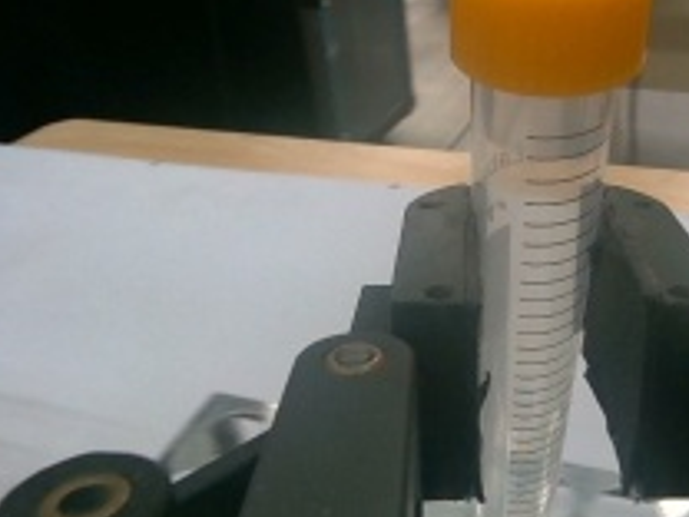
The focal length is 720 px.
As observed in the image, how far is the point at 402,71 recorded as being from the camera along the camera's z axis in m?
2.174

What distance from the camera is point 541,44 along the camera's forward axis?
61 millimetres

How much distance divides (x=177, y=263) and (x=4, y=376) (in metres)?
0.110

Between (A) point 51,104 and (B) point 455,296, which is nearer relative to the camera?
(B) point 455,296

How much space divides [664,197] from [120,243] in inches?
14.26

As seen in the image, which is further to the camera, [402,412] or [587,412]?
[587,412]

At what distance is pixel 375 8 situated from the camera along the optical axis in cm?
194.4

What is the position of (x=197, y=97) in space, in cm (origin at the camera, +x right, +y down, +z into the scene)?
(-29.5, -33.3, 157.1)

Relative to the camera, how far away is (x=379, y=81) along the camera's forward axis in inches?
80.03

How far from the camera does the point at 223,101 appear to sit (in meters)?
1.603

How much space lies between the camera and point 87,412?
0.358 m

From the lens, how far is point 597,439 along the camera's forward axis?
0.947ft

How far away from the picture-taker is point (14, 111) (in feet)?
4.376

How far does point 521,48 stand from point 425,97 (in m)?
2.563

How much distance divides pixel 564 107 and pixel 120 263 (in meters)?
0.431

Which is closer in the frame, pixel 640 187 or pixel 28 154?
pixel 640 187

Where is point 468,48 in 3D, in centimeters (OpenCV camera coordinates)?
(1.2, -2.0, 6.6)
